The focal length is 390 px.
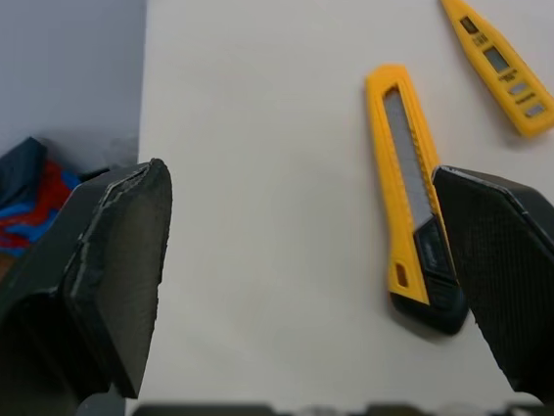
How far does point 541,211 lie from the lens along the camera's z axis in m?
0.066

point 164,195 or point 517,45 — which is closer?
point 164,195

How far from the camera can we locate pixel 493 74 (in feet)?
0.680

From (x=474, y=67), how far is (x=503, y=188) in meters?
0.180

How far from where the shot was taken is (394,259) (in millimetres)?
181

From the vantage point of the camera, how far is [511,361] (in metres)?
0.070

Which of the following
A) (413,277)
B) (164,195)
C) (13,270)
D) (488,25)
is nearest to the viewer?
(13,270)

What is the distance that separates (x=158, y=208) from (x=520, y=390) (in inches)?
3.11

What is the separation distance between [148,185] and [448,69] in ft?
0.677

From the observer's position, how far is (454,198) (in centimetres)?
8.9

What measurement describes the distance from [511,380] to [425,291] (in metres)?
0.099

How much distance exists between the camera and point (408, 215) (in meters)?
0.186

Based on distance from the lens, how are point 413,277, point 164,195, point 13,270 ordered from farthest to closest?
point 413,277
point 164,195
point 13,270

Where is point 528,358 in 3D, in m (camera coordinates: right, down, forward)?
(0.043, 0.026, 0.066)

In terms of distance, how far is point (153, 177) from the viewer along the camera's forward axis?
85mm

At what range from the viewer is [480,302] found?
79 mm

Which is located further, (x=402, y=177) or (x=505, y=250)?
(x=402, y=177)

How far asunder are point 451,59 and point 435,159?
0.244 ft

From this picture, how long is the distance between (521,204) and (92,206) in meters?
0.075

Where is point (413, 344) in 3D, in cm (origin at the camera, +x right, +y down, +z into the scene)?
(5.7, 5.7, 16.2)

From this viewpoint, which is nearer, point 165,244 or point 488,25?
point 165,244

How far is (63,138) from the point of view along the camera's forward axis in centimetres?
89.7

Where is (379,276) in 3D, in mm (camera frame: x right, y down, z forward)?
(48, 32, 181)
